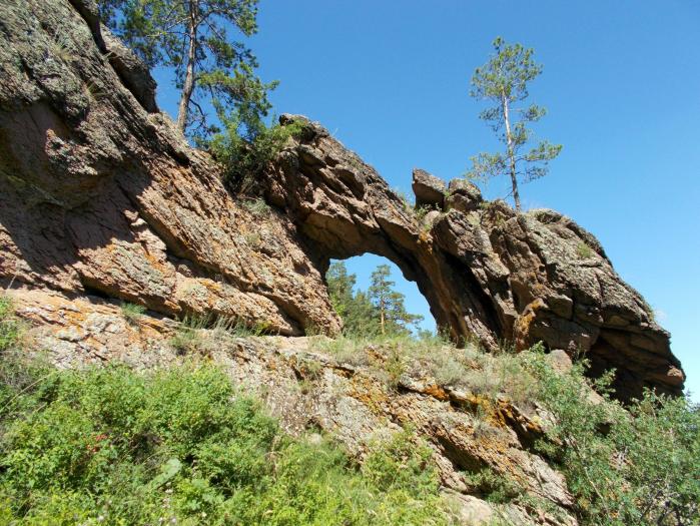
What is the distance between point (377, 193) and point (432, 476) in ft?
29.5

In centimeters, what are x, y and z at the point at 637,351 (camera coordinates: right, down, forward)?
(863, 265, 1070)

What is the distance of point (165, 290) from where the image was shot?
7344 mm

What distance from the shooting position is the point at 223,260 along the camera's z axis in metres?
8.71

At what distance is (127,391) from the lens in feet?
14.1

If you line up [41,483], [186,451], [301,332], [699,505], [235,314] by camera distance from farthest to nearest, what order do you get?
[301,332], [235,314], [699,505], [186,451], [41,483]

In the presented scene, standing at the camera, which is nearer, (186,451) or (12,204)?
(186,451)

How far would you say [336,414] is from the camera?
6.79 m

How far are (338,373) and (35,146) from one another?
6.73 m

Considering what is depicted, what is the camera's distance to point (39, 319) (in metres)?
5.45

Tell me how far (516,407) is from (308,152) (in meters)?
9.29

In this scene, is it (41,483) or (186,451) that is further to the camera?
(186,451)

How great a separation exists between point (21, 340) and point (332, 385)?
5.01 m

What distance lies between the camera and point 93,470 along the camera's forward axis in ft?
11.1

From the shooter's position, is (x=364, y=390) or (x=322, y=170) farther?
(x=322, y=170)

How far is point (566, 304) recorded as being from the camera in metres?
10.4

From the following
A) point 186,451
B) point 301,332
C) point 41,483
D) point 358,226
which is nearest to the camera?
point 41,483

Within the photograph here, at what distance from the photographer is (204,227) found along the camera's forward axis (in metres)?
8.62

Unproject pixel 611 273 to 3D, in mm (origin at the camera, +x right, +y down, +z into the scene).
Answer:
(7986, 306, 10891)

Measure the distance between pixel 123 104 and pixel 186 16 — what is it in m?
9.00

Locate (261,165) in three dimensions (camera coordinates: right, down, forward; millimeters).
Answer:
(-2822, -3111, 11414)

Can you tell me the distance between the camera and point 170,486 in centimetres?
385

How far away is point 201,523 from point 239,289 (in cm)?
595
